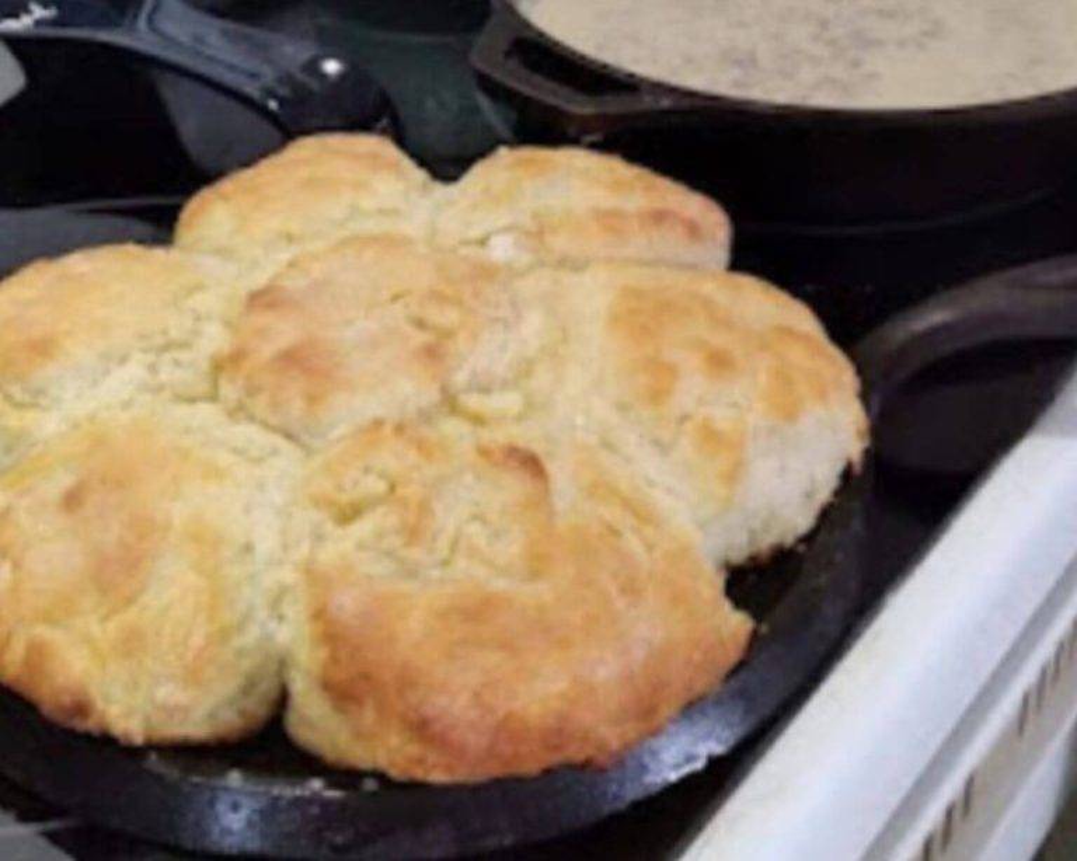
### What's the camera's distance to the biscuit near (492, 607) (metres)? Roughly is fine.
Roughly 0.67 m.

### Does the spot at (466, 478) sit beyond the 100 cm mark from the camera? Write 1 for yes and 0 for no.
0

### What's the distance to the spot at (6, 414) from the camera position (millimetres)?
Looks like 726 mm.

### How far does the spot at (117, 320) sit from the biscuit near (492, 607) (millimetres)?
About 135 mm apart.

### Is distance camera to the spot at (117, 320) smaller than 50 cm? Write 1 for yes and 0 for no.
0

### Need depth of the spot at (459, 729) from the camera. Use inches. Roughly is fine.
I'd estimate 26 in.

